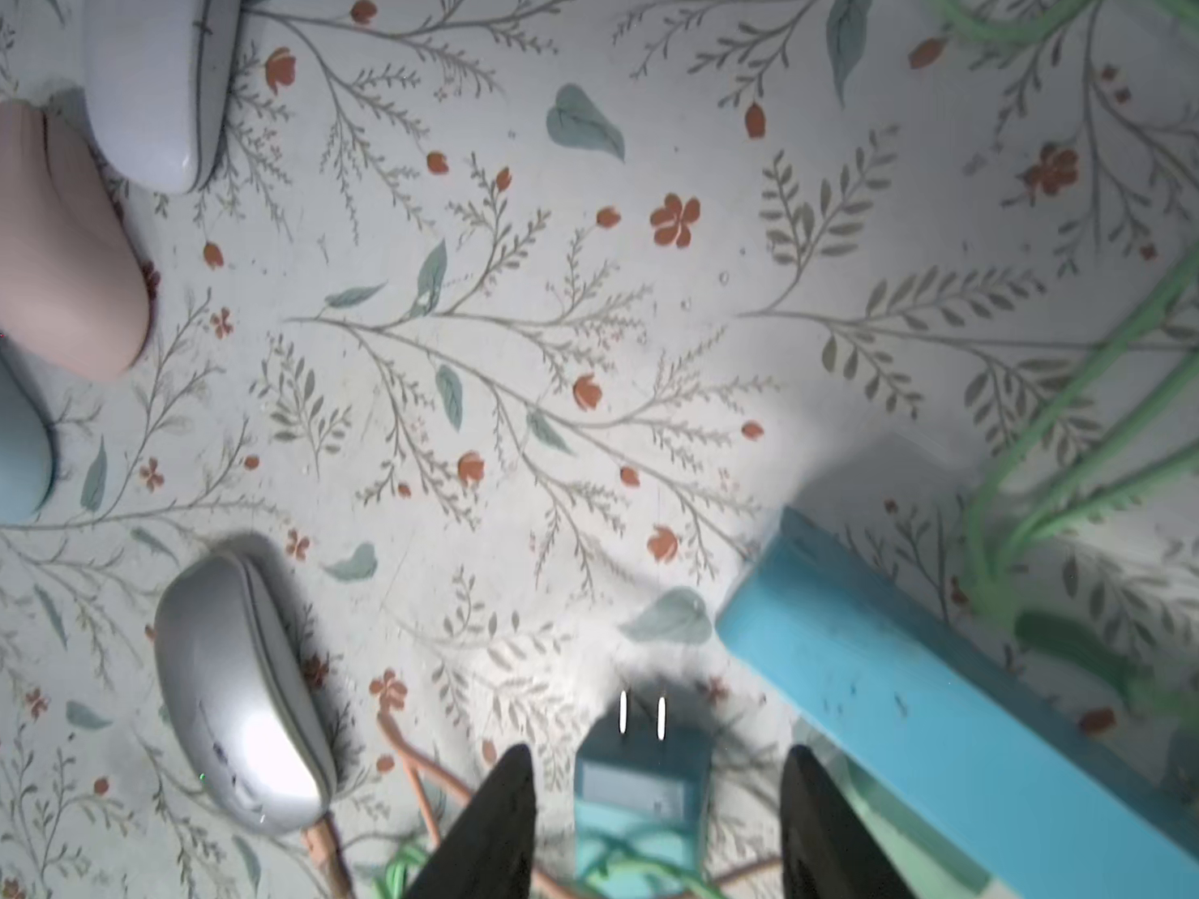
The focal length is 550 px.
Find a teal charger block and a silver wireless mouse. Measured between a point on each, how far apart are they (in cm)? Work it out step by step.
Teal charger block: pixel (640, 779), depth ≈ 16.9 cm
Silver wireless mouse: pixel (235, 691), depth ≈ 21.1 cm
Difference in the image plane ≈ 15.9 cm
Depth difference = 21.1 − 16.9 = 4.2 cm
Total distance = √(difference in the image plane² + depth difference²) = √(15.9² + 4.2²) = 16.4 cm
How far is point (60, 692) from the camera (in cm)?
26.9
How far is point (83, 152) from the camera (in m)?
0.230
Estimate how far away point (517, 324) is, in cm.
19.4
